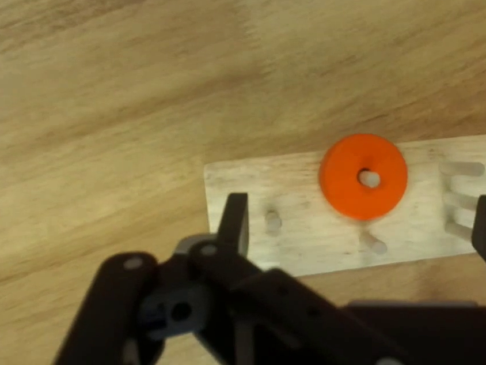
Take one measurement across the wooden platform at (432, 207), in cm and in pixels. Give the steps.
True span ≈ 5.6 cm
Opposite edges: (425, 141), (438, 256)
Apparent span = √((438 − 425)² + (256 − 141)²) = 116 px
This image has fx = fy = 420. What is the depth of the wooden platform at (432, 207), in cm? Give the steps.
Depth = focal length × true span ÷ apparent span = 420 × 5.6 ÷ 116 = 20.3 cm
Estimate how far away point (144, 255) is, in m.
0.110
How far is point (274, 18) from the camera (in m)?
0.194
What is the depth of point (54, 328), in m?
0.186
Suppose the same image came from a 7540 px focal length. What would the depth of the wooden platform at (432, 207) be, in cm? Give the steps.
Depth = focal length × true span ÷ apparent span = 7540 × 5.6 ÷ 116 = 364.0 cm
